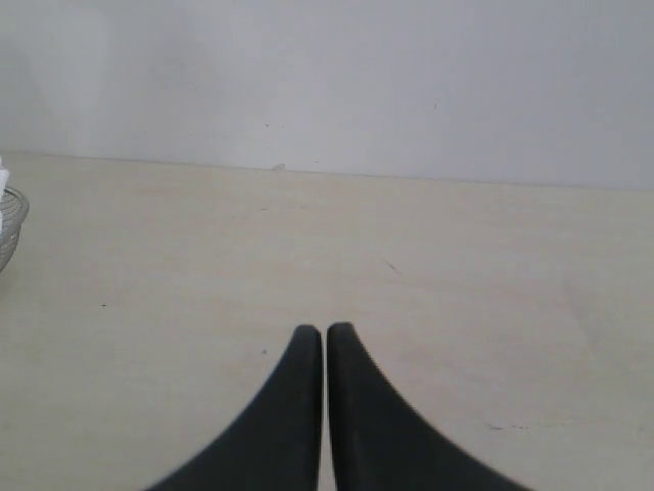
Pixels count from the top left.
At what distance from the camera does the surface at (371, 70) appear?
61.2 cm

What's the camera's distance to the surface at (44, 396)?
36.2 cm

Give me the range from the camera to the surface at (513, 215).
58.8 cm

